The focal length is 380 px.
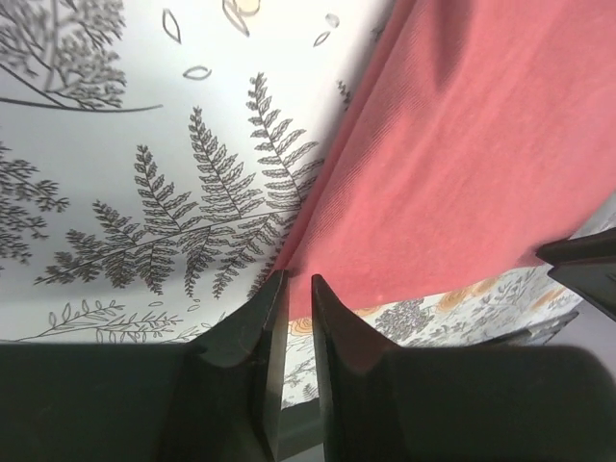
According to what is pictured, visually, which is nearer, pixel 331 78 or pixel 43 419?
pixel 43 419

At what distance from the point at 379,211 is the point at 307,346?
0.381ft

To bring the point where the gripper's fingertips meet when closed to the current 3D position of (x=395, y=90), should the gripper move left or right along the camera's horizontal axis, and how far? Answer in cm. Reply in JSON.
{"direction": "right", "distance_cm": 3.1}

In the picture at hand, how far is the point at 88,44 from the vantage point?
0.08 meters

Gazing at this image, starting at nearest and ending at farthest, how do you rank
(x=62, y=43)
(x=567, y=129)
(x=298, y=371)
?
(x=62, y=43) < (x=567, y=129) < (x=298, y=371)

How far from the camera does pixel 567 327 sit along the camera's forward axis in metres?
0.70

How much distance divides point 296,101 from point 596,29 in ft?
0.42

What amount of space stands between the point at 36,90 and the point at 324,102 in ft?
0.25

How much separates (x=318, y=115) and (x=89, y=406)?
10.9 centimetres

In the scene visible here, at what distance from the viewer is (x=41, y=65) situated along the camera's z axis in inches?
3.13

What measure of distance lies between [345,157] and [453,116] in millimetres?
45

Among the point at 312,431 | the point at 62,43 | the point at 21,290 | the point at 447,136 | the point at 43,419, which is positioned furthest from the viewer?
the point at 312,431

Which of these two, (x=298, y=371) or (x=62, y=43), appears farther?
(x=298, y=371)

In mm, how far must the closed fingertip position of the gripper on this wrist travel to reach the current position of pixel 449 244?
95

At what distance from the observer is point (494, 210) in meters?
0.20

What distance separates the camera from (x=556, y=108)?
0.17m

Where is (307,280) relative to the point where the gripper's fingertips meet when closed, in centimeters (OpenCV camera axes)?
(0.4, 0.1, 1.0)

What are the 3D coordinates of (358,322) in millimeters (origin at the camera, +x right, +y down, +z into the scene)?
(14, 22, 92)

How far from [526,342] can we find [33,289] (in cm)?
67.2

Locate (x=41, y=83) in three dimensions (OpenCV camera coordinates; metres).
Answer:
(-0.056, -0.033, 0.081)

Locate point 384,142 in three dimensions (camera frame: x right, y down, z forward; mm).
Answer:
(28, -31, 127)

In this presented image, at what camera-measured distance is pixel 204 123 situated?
10.6 cm

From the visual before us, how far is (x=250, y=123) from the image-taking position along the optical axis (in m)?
0.11

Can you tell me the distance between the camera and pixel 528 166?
193mm

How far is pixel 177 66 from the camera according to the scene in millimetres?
92

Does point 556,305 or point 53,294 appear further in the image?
point 556,305

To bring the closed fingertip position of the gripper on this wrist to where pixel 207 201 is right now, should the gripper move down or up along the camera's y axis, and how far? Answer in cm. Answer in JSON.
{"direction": "up", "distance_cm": 2.9}
